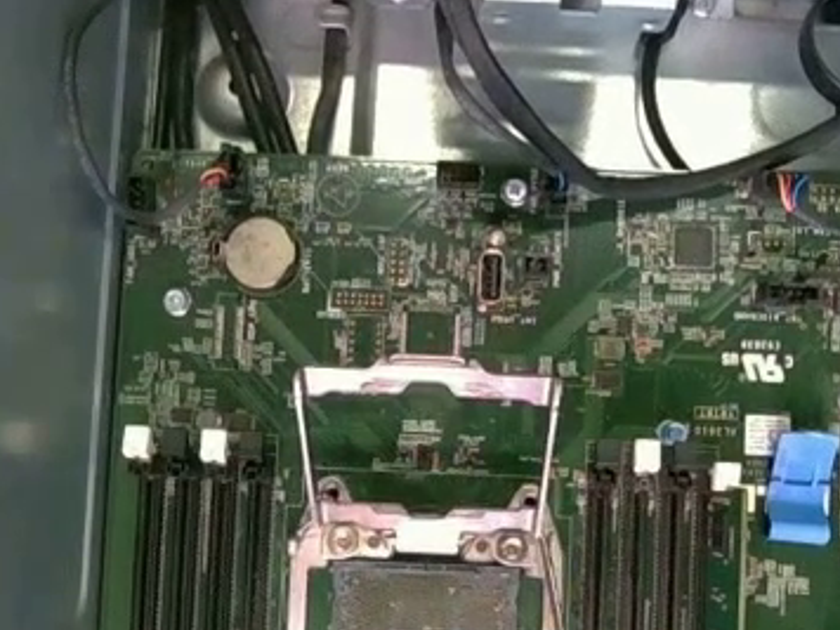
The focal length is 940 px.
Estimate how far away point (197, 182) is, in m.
0.249
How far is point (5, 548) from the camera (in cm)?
20.9
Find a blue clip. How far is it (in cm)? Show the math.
Position in the image: (798, 508)
Edge pixels: (796, 544), (807, 433)
Size in the image = sqrt((807 - 796)^2 + (544 - 433)^2) = 112 px
True size: about 3.0 cm
Depth = focal length * true size / size in the image = 940 * 3.0 / 112 = 25.2 cm
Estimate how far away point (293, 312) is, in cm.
26.6
